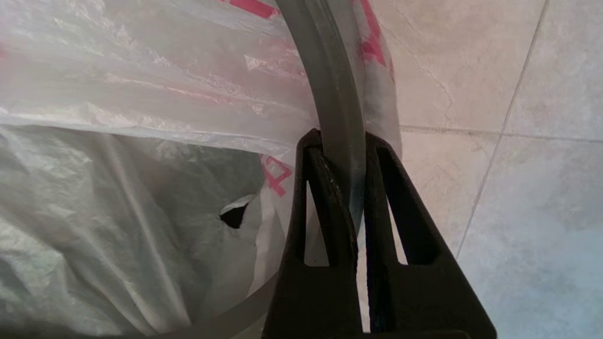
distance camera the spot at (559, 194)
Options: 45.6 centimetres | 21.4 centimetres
45.6 centimetres
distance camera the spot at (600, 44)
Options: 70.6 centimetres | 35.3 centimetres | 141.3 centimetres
35.3 centimetres
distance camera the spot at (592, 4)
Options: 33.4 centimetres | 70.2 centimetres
33.4 centimetres
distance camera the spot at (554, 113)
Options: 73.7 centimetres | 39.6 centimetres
39.6 centimetres
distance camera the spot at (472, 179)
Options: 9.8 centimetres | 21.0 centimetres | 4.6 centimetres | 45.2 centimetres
45.2 centimetres
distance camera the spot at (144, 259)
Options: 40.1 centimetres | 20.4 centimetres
20.4 centimetres
